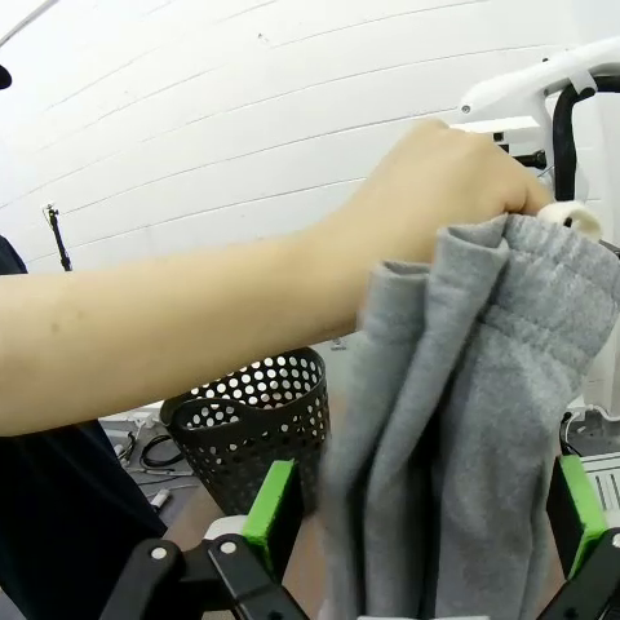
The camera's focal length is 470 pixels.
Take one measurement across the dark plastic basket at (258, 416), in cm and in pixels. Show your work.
Physical size ≈ 19.7 cm
Edge pixels: (196, 474), (328, 417)
Size in the image = √((328 - 196)² + (474 - 417)²) = 144 px
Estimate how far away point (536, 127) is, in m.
0.332
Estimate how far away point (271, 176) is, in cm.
182.0
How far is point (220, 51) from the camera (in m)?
1.641
